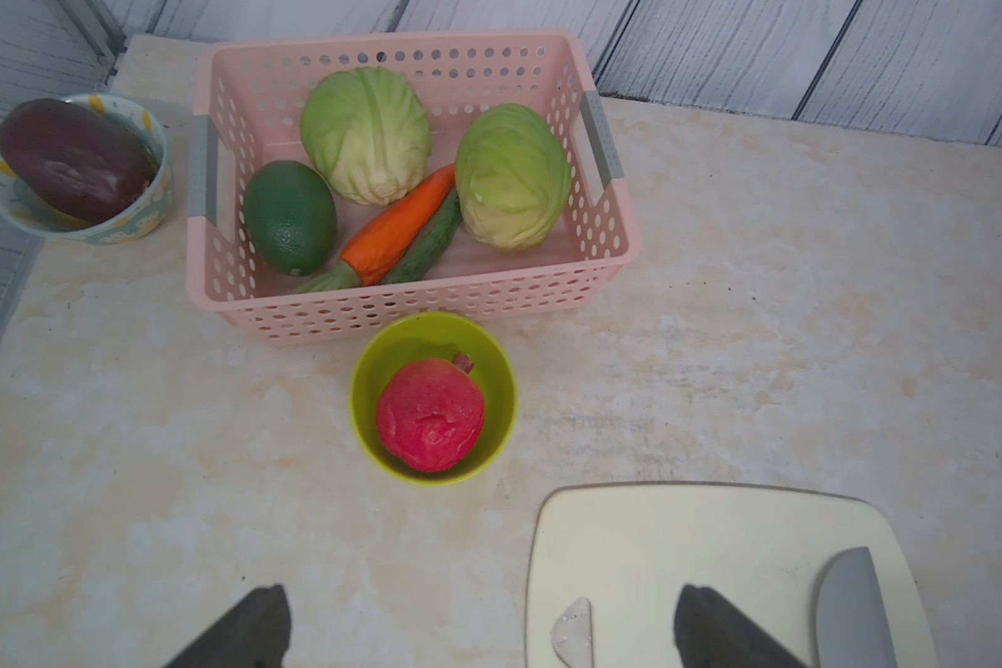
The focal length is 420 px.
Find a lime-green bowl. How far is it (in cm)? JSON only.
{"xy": [424, 336], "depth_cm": 30.3}
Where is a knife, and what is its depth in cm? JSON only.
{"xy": [856, 653], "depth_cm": 28.9}
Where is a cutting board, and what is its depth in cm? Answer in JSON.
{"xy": [627, 544], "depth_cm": 29.9}
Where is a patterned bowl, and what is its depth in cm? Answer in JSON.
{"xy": [25, 211], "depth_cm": 29.5}
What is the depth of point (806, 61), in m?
0.411
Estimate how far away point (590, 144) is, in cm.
31.9
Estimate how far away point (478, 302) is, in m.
0.309
